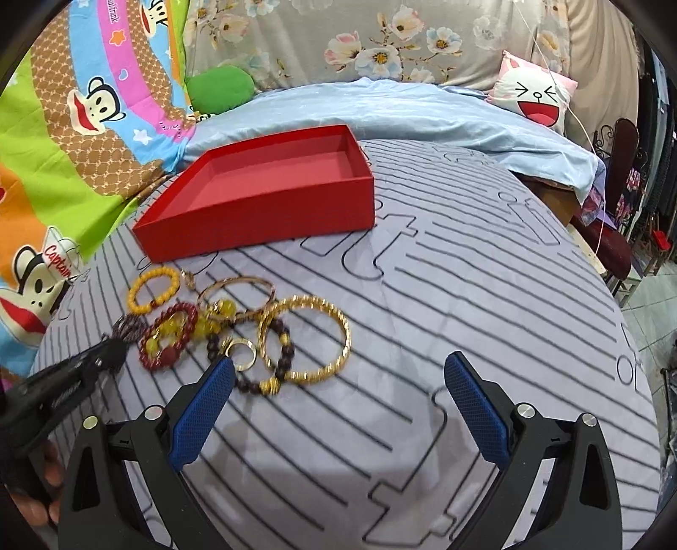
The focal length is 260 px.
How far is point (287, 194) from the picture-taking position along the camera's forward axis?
19.4 cm

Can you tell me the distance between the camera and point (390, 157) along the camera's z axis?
1.173 ft

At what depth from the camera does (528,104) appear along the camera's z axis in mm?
664

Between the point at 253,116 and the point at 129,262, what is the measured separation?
581 millimetres

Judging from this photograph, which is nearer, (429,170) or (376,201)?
(376,201)

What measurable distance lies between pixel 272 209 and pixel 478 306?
174mm

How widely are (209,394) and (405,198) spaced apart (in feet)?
0.85

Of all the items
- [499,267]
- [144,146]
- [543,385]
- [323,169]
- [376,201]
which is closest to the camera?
[543,385]

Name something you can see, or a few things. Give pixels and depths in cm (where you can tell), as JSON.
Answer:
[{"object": "large gold bangle", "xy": [305, 339]}, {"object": "red box", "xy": [262, 199], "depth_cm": 19.5}]

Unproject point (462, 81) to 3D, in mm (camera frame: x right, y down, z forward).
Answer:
(596, -986, 882)

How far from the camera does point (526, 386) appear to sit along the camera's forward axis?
0.393ft

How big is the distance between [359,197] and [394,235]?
1.91 inches

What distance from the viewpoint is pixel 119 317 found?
0.19m

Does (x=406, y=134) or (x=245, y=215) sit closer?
(x=245, y=215)

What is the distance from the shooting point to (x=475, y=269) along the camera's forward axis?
0.19 m

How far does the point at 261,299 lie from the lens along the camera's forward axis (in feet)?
0.62

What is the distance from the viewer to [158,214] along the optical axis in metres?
0.24

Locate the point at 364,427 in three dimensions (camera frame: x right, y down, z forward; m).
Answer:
(0.013, 0.074, 0.122)
